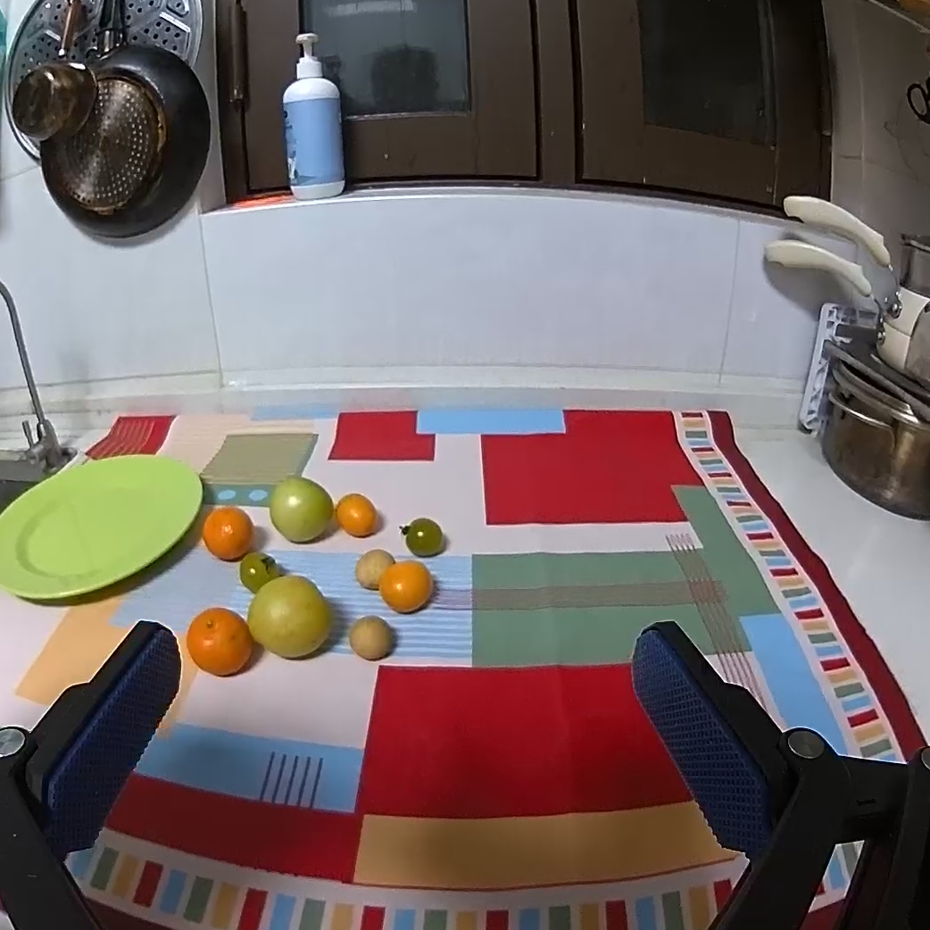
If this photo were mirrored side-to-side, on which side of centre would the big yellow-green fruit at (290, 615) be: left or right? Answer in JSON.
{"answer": "right"}
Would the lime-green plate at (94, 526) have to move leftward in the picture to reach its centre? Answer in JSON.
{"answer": "no"}
